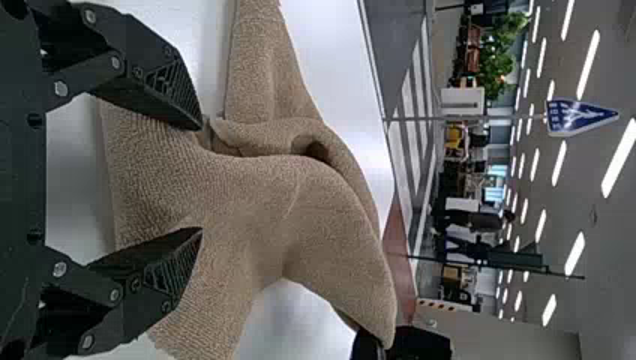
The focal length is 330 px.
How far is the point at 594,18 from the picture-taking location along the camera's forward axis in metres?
5.454

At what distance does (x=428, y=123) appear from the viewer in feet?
21.965

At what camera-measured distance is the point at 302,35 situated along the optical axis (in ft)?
1.259

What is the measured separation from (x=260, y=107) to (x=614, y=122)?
5.852m

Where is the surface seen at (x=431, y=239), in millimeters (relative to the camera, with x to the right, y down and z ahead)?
(2747, 1473, 7885)

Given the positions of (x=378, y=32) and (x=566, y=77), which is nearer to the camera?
(x=378, y=32)

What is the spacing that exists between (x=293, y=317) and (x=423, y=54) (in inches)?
242.27

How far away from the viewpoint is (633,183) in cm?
377.8

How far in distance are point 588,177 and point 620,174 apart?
3.365 ft

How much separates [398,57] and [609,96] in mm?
3165

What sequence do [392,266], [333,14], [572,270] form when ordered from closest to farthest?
[333,14] → [392,266] → [572,270]

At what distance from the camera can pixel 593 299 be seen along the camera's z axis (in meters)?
4.672

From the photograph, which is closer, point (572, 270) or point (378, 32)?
point (378, 32)

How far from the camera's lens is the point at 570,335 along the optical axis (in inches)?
203.29

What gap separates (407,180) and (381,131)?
14.906 ft

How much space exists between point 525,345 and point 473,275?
355.8 centimetres

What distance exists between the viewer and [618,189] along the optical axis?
4.118 meters

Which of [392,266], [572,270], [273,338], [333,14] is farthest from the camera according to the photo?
[572,270]

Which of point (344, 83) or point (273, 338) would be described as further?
point (344, 83)

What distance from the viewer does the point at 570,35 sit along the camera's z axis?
6698 mm

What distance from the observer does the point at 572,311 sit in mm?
5374

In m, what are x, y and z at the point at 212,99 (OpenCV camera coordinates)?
(-0.087, -0.065, 0.266)

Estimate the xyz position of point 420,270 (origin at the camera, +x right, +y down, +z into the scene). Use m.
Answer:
(2.128, 1.913, 6.730)
